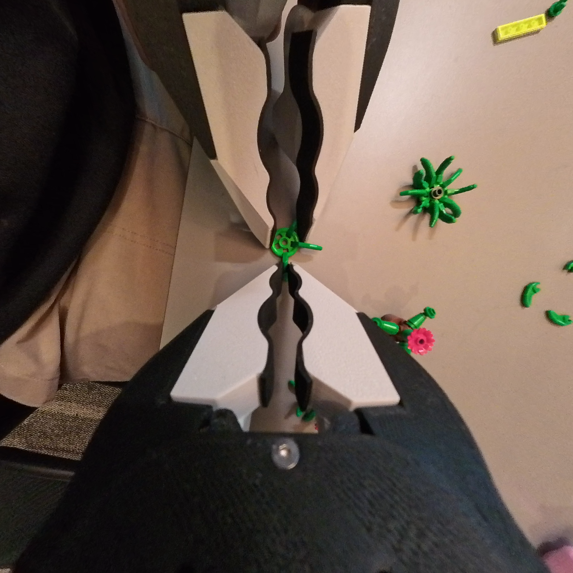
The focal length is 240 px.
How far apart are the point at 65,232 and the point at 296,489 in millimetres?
194

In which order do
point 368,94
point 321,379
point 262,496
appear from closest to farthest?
point 262,496, point 321,379, point 368,94

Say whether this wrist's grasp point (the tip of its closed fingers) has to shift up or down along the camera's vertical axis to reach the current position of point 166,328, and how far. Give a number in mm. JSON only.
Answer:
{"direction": "down", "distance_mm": 42}

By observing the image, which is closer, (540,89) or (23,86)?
(23,86)

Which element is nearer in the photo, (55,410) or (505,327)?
(505,327)

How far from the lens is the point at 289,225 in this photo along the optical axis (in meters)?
0.16

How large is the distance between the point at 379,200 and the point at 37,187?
7.72 inches

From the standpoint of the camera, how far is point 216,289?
159mm

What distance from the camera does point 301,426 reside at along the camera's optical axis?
171 mm

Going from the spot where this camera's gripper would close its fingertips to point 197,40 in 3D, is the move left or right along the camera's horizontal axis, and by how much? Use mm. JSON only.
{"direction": "left", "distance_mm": 28}

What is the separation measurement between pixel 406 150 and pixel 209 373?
17.7 centimetres

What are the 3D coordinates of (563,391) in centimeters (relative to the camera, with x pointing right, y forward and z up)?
(20.9, 18.2, -7.9)

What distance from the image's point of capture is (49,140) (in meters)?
0.12

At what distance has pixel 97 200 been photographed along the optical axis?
0.520 feet

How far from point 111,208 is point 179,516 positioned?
20.3 cm

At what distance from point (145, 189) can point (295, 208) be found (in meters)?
0.12

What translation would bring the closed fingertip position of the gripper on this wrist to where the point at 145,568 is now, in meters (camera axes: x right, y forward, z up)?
(-0.022, -0.116, -0.057)

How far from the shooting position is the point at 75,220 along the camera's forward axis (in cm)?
15.4

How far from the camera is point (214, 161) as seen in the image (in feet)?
0.33

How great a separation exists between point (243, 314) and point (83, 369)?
0.752 feet

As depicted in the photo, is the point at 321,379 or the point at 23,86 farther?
the point at 23,86

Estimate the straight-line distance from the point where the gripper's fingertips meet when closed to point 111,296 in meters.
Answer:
0.15

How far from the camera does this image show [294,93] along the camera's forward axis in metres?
0.10

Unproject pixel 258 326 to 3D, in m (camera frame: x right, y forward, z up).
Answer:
(-0.010, 0.088, -0.015)

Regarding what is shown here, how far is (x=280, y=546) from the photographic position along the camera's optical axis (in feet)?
0.13

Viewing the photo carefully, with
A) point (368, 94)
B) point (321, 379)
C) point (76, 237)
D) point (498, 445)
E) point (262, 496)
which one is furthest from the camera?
point (498, 445)

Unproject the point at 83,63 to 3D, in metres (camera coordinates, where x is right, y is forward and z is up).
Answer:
(-0.111, 0.132, 0.122)
